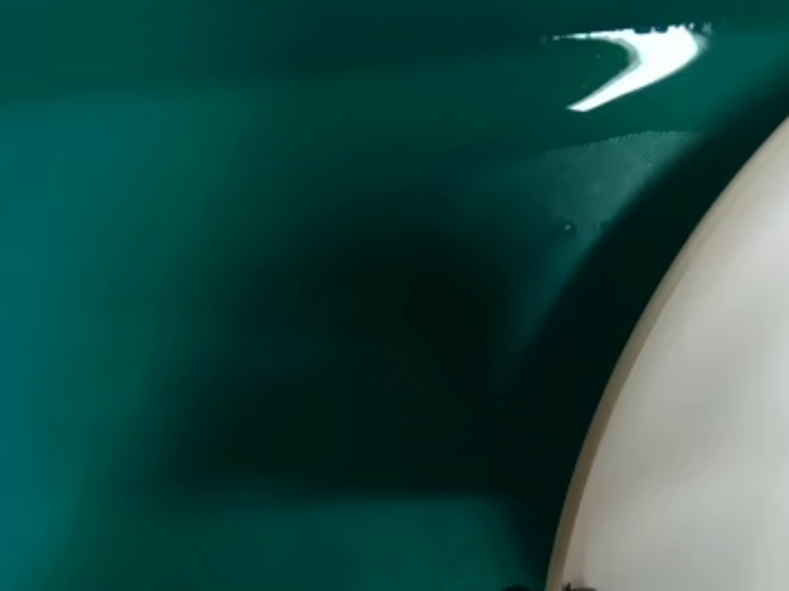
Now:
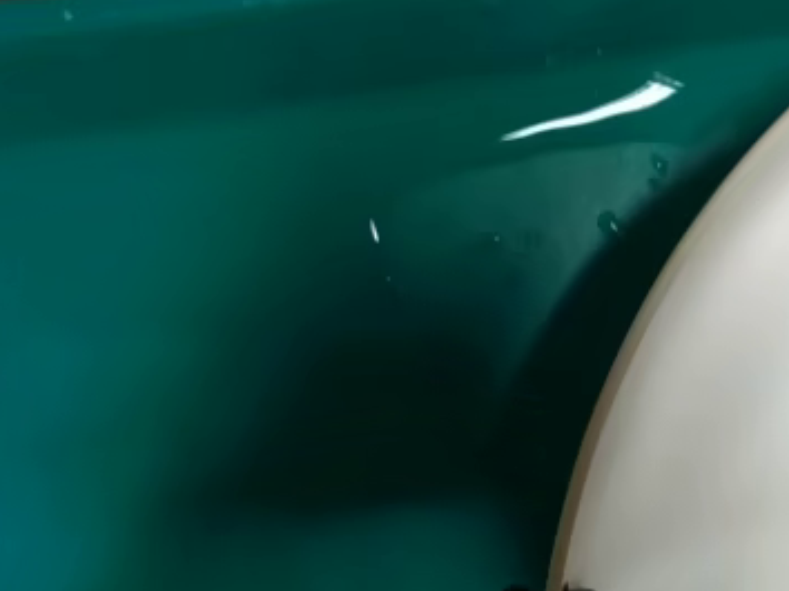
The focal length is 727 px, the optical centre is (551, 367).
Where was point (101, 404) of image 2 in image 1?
[136, 390]
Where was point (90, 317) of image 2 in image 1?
[125, 297]
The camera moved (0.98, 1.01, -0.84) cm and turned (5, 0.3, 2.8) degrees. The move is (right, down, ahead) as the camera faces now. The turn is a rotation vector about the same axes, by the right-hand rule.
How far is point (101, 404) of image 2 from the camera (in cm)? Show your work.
Match in image 1: (136, 390)
Lens distortion: small
Without the rotation = (136, 390) rotated by (-5, -0.3, -2.8) degrees = (131, 475)
Disparity in y = 475 - 404 = 71 px
Pixels from centre = 475 - 367 = 108 px
Depth = (focal length · move down - pixels from centre · move ahead) / disparity = (727 · 1.01 - 108 · (-0.84)) / 71 = (734.27 - (-90.72)) / 71 = 824.99 / 71 = 11.6 cm
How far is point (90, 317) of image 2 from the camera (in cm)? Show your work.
Match in image 1: (125, 297)
Lens distortion: small
Without the rotation = (125, 297) rotated by (-5, -0.3, -2.8) degrees = (120, 381)
Disparity in y = 381 - 317 = 64 px
Pixels from centre = 381 - 367 = 14 px
Depth = (focal length · move down - pixels from centre · move ahead) / disparity = (727 · 1.01 - 14 · (-0.84)) / 64 = (734.27 - (-11.76)) / 64 = 746.03 / 64 = 11.7 cm
